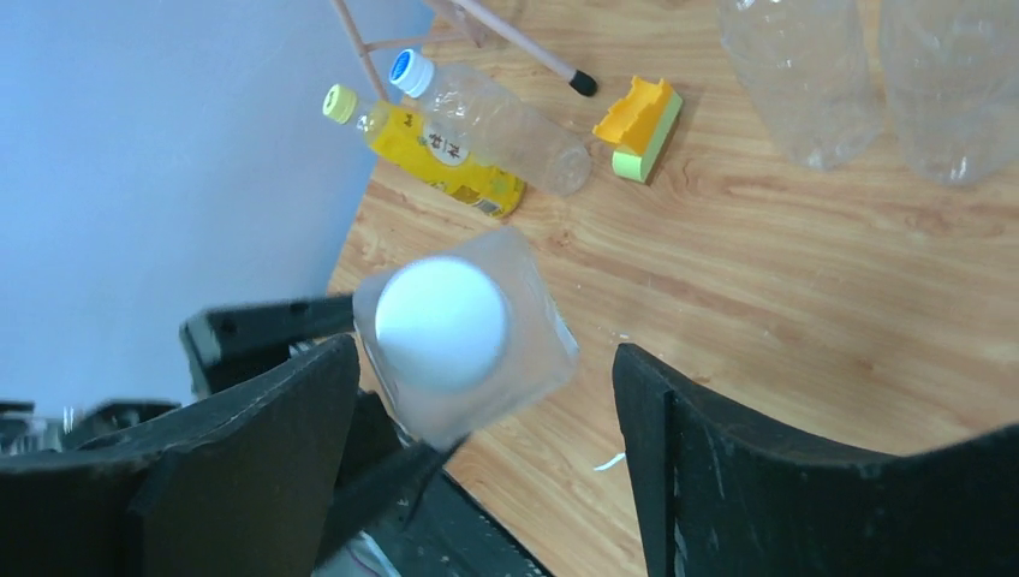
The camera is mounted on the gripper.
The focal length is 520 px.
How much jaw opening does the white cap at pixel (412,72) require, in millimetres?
Close to 32 millimetres.
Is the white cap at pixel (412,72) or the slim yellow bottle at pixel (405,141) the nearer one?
That would be the white cap.
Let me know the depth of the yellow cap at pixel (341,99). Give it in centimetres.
43.7 centimetres from the camera.
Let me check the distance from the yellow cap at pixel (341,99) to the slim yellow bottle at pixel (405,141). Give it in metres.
Around 0.064 metres, point to point.
